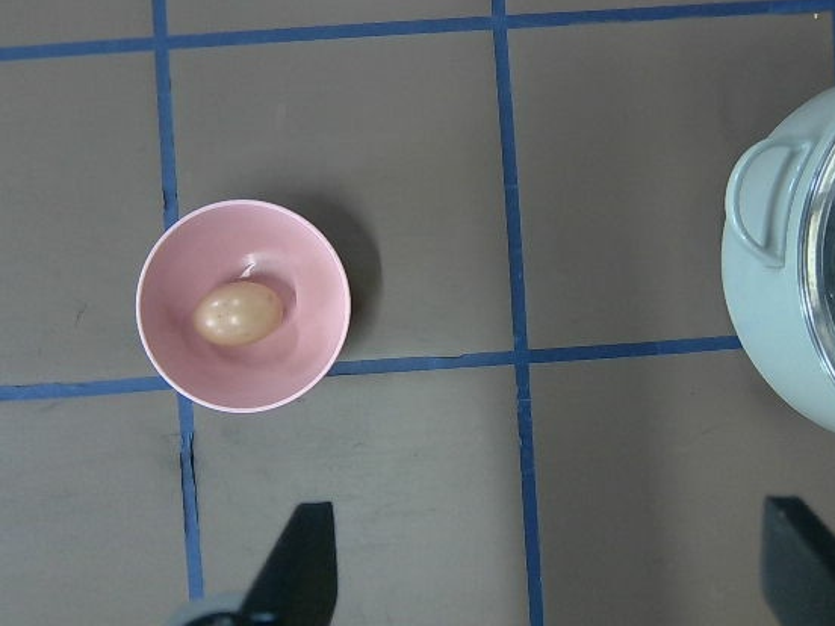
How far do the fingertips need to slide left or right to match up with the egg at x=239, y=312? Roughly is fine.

Left by 18 centimetres

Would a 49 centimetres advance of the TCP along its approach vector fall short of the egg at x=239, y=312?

No

